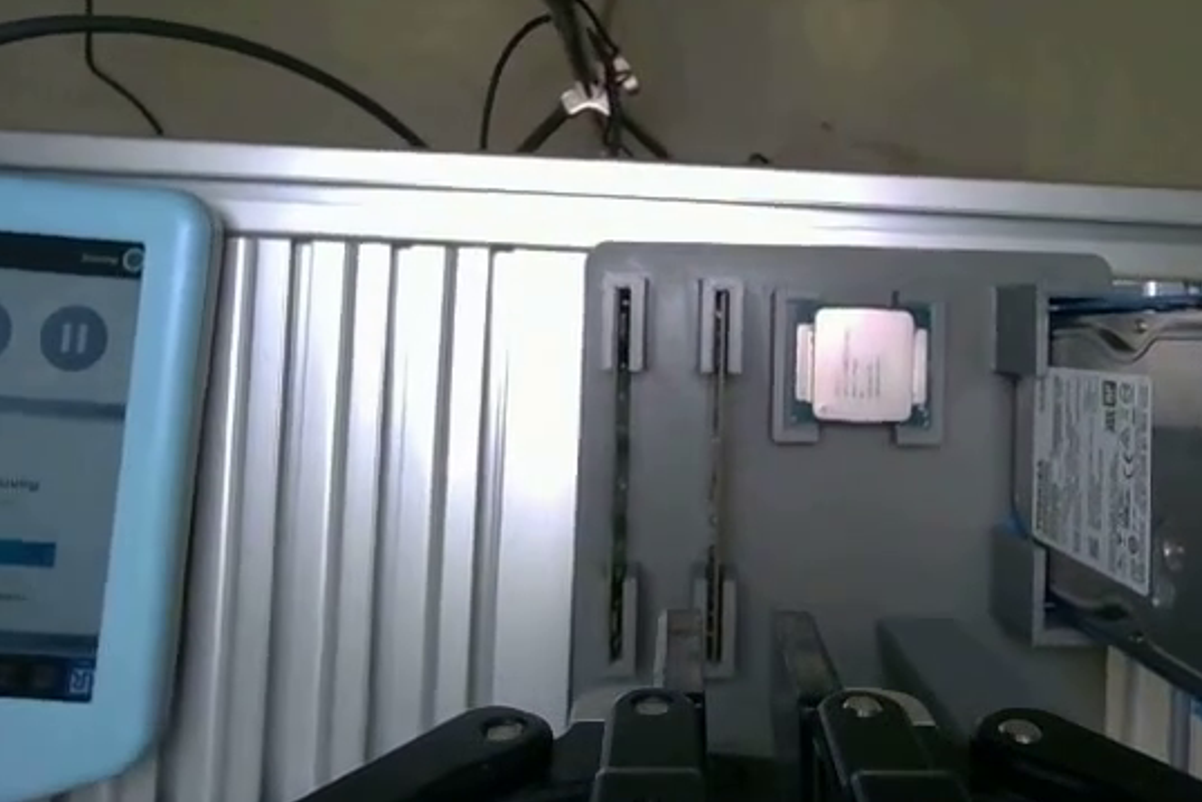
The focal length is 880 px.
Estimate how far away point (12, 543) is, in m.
0.31
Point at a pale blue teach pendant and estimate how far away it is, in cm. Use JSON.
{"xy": [81, 283], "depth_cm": 31.8}
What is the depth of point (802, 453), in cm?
34.2
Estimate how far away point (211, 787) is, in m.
0.34
